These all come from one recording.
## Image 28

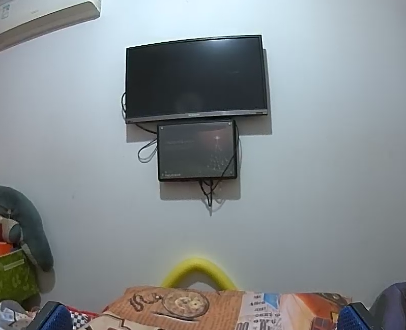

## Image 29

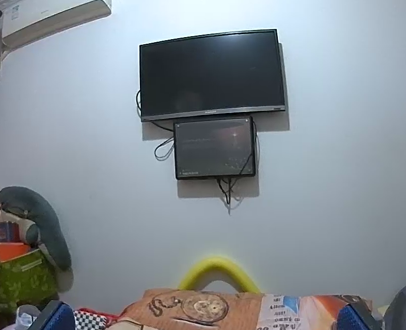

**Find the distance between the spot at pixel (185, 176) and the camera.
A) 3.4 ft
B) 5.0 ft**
B

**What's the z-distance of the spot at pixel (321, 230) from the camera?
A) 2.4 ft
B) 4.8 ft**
B

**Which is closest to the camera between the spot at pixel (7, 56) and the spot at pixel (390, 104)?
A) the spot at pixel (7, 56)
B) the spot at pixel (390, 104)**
B

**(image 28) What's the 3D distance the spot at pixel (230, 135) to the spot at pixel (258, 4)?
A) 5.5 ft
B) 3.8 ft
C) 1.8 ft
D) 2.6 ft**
D

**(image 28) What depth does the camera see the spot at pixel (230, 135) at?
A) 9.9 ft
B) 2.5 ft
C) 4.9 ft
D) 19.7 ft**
C

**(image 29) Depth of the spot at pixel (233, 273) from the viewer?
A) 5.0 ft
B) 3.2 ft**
A

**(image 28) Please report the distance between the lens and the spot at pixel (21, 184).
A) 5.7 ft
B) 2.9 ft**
A

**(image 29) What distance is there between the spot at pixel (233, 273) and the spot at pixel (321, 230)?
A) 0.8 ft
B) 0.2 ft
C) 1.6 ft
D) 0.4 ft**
C

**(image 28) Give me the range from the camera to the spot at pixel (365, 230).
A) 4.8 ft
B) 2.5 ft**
A

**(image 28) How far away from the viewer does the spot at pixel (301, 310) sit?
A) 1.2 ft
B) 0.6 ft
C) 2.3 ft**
C

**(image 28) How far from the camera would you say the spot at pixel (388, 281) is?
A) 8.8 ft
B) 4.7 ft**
B

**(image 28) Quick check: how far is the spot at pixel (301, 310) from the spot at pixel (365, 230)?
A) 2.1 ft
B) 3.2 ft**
B

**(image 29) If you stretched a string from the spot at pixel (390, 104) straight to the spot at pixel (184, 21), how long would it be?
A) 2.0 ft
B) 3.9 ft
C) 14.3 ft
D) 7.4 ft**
B

